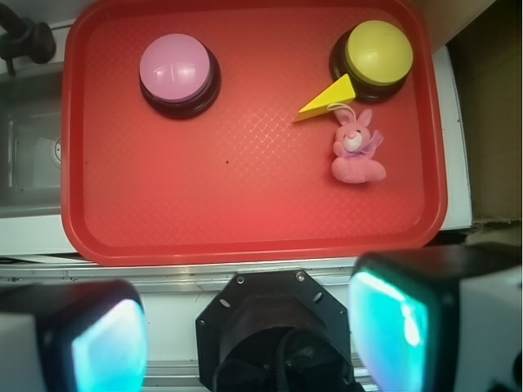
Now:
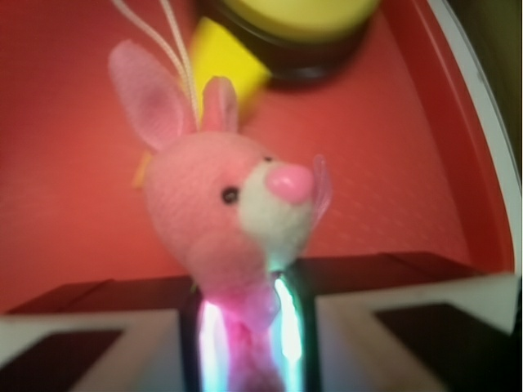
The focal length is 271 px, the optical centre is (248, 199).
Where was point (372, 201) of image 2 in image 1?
[379, 158]
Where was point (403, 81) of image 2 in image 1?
[410, 111]
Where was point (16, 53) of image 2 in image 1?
[249, 54]
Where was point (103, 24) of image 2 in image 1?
[287, 54]
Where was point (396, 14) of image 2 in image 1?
[415, 80]
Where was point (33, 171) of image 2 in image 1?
[246, 104]
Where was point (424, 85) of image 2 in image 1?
[419, 115]
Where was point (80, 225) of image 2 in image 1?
[258, 130]
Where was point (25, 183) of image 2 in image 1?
[241, 107]
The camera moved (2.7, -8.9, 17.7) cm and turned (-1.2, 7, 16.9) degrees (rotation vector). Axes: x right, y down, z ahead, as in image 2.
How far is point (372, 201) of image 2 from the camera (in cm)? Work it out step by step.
In image 1: (379, 158)
Lens distortion: small
Without the rotation = (379, 158) rotated by (1.2, -7, -16.9) degrees = (324, 124)
Shift in y = 124 - 201 = -77 px
Pixels from centre = 124 - 199 = -75 px
Depth = (focal length * move down - pixels from centre * move ahead) / shift = (271 * (-8.9) - (-75) * 17.7) / (-77) = (-2411.9 - (-1327.5)) / (-77) = -1084.4 / (-77) = 14.1 cm
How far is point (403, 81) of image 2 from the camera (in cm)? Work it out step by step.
In image 1: (410, 111)
Lens distortion: too large to triangulate
Estimated depth ≈ 14.2 cm
